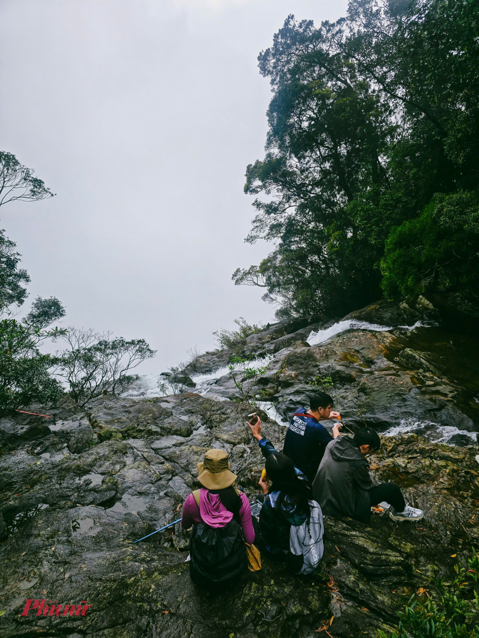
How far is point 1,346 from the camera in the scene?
6.58 meters

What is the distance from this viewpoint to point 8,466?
571cm

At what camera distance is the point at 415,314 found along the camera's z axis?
11.9 meters

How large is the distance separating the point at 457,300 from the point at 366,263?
19.4ft

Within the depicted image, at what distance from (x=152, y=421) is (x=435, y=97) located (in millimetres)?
15270

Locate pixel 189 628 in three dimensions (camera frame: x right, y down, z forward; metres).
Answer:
(-0.43, 2.63, 2.11)

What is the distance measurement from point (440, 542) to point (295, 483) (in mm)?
2194

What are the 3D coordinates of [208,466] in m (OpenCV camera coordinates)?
(-0.30, 1.41, 2.36)

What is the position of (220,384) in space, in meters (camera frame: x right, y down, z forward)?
(-1.43, 4.92, 18.73)

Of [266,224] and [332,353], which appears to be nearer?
[332,353]

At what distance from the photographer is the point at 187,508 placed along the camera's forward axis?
2.36 m

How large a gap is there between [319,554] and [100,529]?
365 centimetres

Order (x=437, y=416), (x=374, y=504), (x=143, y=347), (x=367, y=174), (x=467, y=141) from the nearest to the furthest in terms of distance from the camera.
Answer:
(x=374, y=504) < (x=437, y=416) < (x=467, y=141) < (x=367, y=174) < (x=143, y=347)

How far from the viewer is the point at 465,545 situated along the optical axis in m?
2.87

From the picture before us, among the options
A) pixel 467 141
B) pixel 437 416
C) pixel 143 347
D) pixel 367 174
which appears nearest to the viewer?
pixel 437 416

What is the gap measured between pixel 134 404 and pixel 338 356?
10.1 m

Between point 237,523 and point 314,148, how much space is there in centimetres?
2121

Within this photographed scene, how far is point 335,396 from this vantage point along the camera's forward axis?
28.0 feet

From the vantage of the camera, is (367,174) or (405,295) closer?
(405,295)

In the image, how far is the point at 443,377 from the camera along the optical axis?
757 cm

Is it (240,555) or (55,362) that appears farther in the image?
(55,362)

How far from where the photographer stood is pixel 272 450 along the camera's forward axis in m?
2.59

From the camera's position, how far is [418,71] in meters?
9.00
